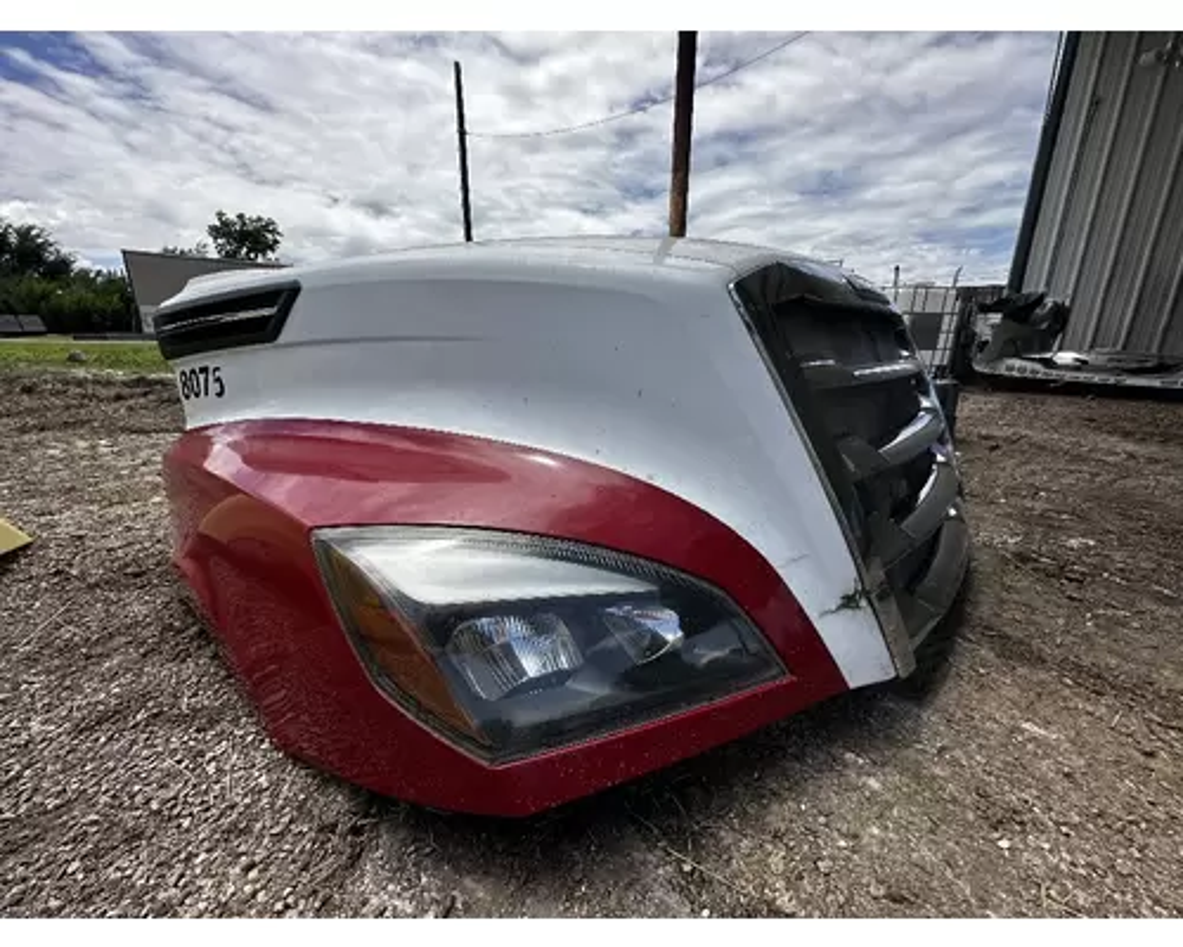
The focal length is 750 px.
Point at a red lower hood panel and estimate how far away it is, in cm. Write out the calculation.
Pixel: (441, 484)
Edge pixels: (176, 536), (843, 687)
Size in the image = sqrt((843 - 176)^2 + (687 - 536)^2) = 684 px
Real size ≈ 114.6 cm
Depth = focal length * real size / size in the image = 750 * 114.6 / 684 = 125.7 cm
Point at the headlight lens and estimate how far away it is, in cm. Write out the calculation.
Pixel: (531, 635)
Edge pixels: (332, 597), (781, 673)
Size in the image = sqrt((781 - 332)^2 + (673 - 597)^2) = 455 px
Real size ≈ 69.1 cm
Depth = focal length * real size / size in the image = 750 * 69.1 / 455 = 113.9 cm
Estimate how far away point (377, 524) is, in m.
1.200
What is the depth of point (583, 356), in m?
1.385
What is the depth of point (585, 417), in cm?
137.1
